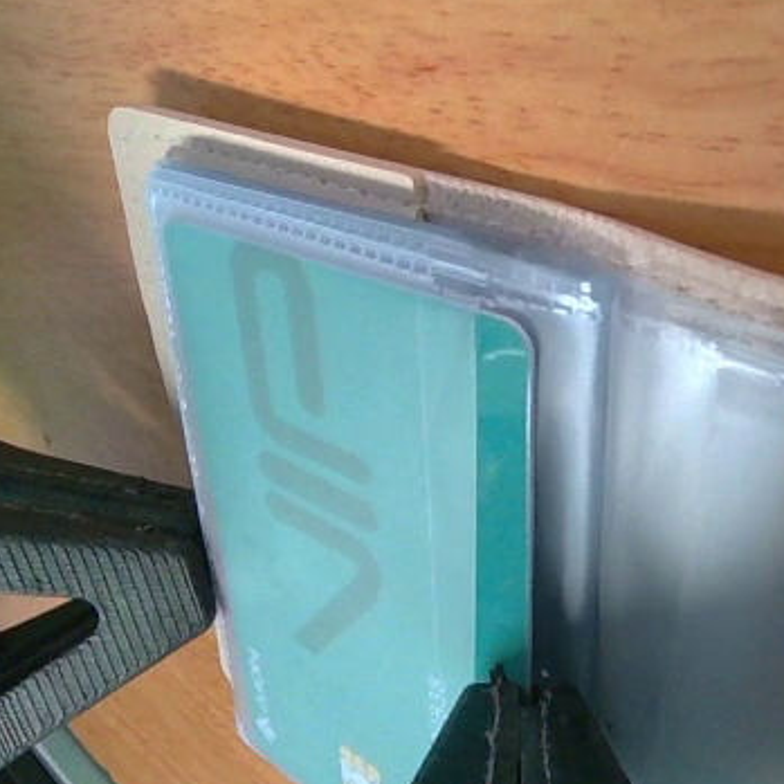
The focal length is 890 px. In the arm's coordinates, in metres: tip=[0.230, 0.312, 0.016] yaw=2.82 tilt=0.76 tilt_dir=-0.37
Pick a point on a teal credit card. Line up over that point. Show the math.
Teal credit card: pixel (344, 515)
Going straight down, the gripper lands at: (568, 692)
Gap right in the picture ≈ -0.023 m
Gap up in the picture ≈ 0.019 m
Picture right, in the arm's axes = (cos(yaw), sin(yaw)) = (cos(2.82), sin(2.82)) = (-0.949, 0.316)
Picture up, in the arm's axes = (-sin(yaw), cos(yaw)) = (-0.316, -0.949)
Move = gap right × picture right + gap up × picture up = -0.023 × (-0.949, 0.316) + 0.019 × (-0.316, -0.949) = (0.016, -0.025) m
Goal = tip + move = (0.230, 0.312) + (0.016, -0.025) = (0.246, 0.287) m
Distance to move = √(0.016² + (-0.025)²) = 0.030 m
Lined up to begin with (within 0.02 m)? 0.030 ≥ 0.02, so no
